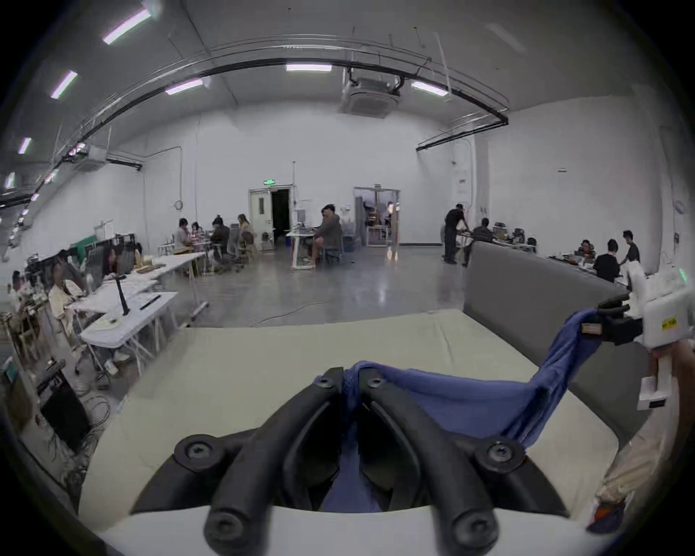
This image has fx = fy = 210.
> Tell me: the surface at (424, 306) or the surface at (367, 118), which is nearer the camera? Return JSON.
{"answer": "surface at (424, 306)"}
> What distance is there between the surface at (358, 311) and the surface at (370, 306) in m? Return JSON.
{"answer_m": 0.21}
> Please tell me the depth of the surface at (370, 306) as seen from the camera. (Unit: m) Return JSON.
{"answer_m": 2.66}
